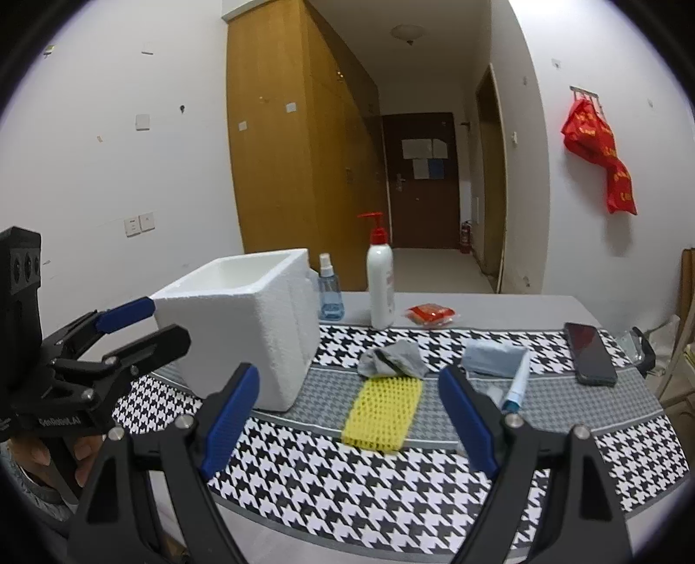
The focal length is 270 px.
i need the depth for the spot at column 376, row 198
Around 3.00m.
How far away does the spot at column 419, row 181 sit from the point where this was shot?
Around 3.47m.
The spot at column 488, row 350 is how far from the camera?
Around 0.31m.
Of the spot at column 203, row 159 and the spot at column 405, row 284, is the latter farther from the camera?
Yes.
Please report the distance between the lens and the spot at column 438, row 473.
Around 0.20m.
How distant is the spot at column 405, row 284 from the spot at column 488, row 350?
Around 2.37m.
